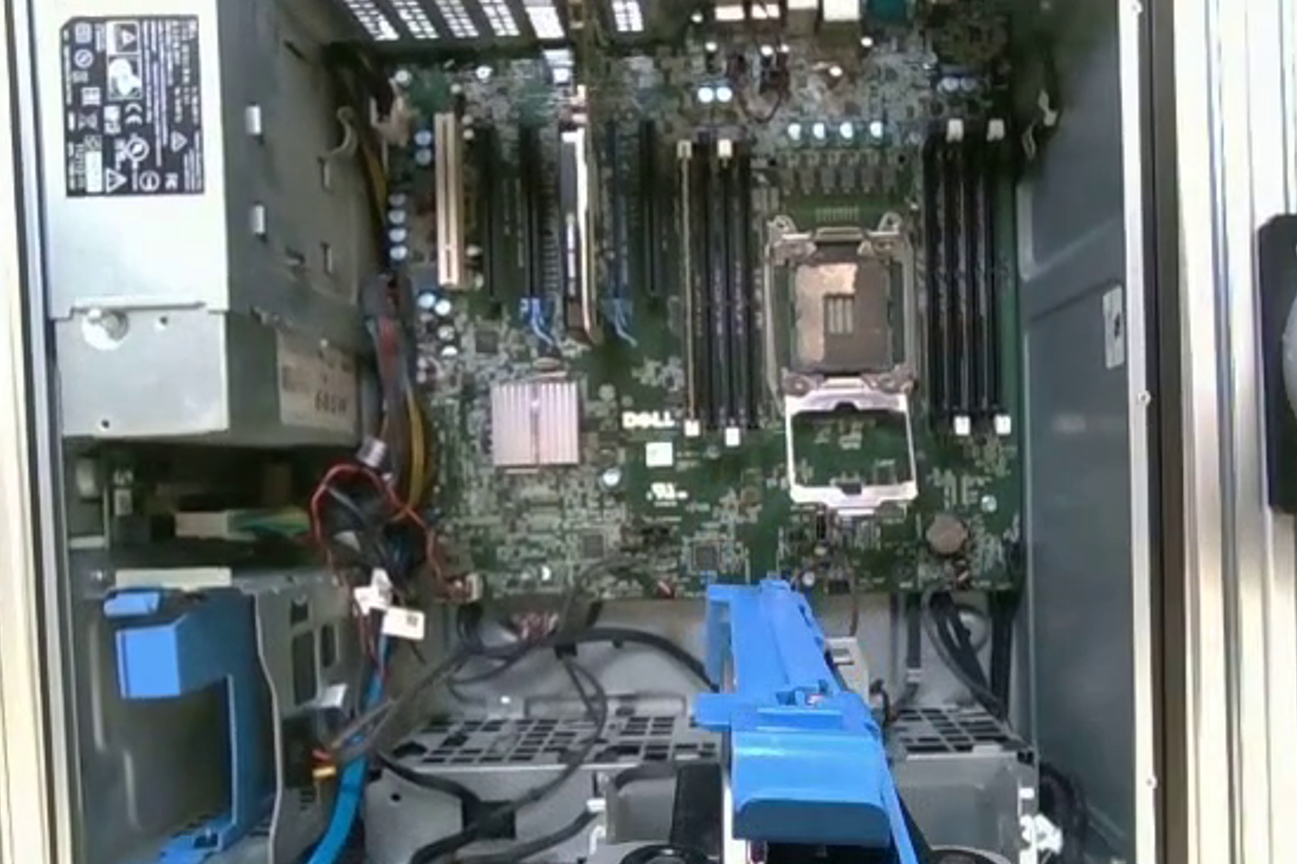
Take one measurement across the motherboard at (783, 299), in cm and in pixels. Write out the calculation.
Actual size ~ 31.8 cm
Edges: (412, 308), (1013, 294)
Size in the image = sqrt((1013 - 412)**2 + (308 - 294)**2) = 601 px
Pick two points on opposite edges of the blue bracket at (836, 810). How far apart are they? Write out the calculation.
Actual size ~ 2.1 cm
Edges: (732, 827), (898, 801)
Size in the image = sqrt((898 - 732)**2 + (827 - 801)**2) = 168 px
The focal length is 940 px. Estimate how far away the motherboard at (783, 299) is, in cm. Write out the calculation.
Depth = focal length * actual size / size in the image = 940 * 31.8 / 601 = 49.7 cm
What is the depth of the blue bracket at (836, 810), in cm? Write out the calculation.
Depth = focal length * actual size / size in the image = 940 * 2.1 / 168 = 11.8 cm
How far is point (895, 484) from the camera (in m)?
0.499
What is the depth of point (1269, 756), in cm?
53.1
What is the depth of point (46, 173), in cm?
34.6
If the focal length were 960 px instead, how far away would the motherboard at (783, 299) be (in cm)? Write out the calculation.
Depth = focal length * actual size / size in the image = 960 * 31.8 / 601 = 50.8 cm
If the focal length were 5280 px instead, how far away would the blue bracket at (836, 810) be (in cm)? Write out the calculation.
Depth = focal length * actual size / size in the image = 5280 * 2.1 / 168 = 66.0 cm
